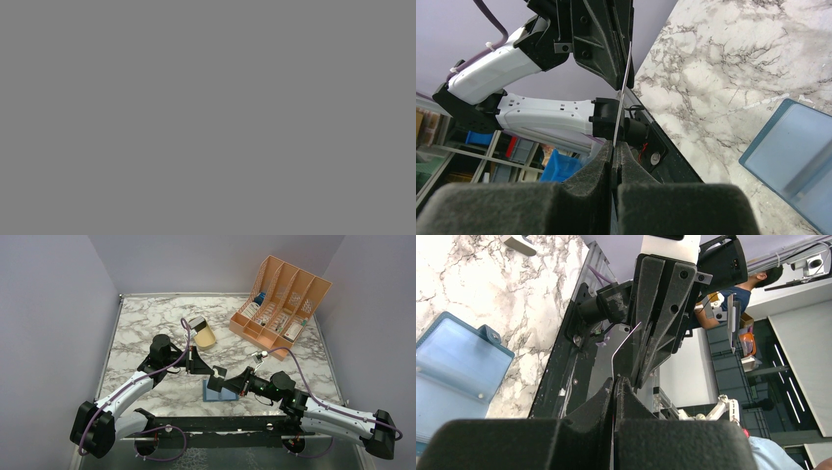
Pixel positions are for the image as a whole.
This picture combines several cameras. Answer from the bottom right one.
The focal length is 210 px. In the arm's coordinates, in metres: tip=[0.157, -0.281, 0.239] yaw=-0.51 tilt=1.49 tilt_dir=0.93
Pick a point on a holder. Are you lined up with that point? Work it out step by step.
Holder: at (458, 362)
Spot straight below the gripper: (448, 421)
Error right in the image ≈ -0.020 m (measured parallel to the ground, though from here the point appears right of the landing spot)
Error up in the image ≈ 0.065 m
Image right, in the arm's axes = (cos(yaw), sin(yaw)) = (cos(-0.51), sin(-0.51)) = (0.873, -0.488)
Image up, in the arm's axes = (-sin(yaw), cos(yaw)) = (0.488, 0.873)
Move = error right × image right + error up × image up = -0.020 × (0.873, -0.488) + 0.065 × (0.488, 0.873) = (0.014, 0.067) m
Target = tip + move = (0.157, -0.281) + (0.014, 0.067) = (0.171, -0.214) m
Distance to move = √(0.014² + 0.067²) = 0.068 m
Lined up (within 0.02 m)? 0.068 ≥ 0.02, so no
